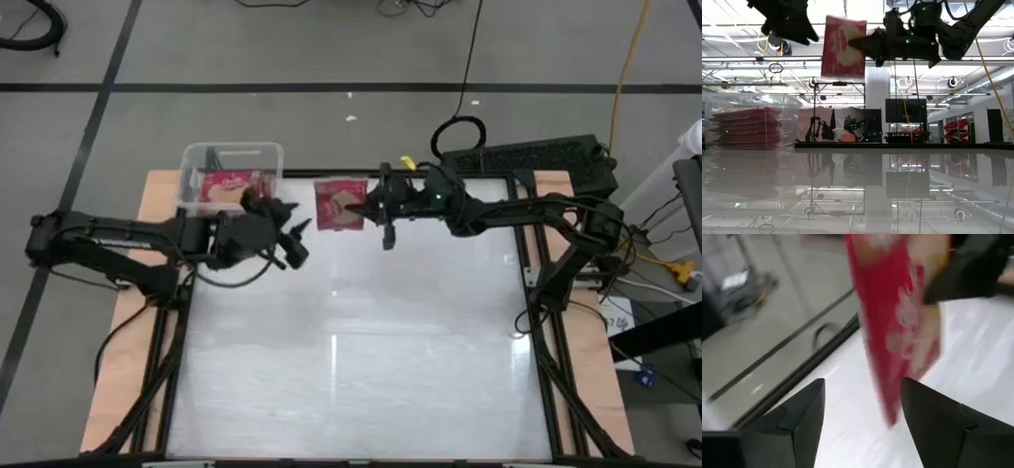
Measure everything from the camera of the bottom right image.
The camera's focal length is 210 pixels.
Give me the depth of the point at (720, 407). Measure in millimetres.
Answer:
1534
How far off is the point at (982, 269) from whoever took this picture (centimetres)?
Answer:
17.6
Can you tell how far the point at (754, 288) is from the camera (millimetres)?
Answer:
2717
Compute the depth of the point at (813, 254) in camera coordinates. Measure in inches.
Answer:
134.0
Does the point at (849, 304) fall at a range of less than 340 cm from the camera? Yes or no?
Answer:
yes
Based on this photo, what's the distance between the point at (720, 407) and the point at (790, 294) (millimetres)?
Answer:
1591
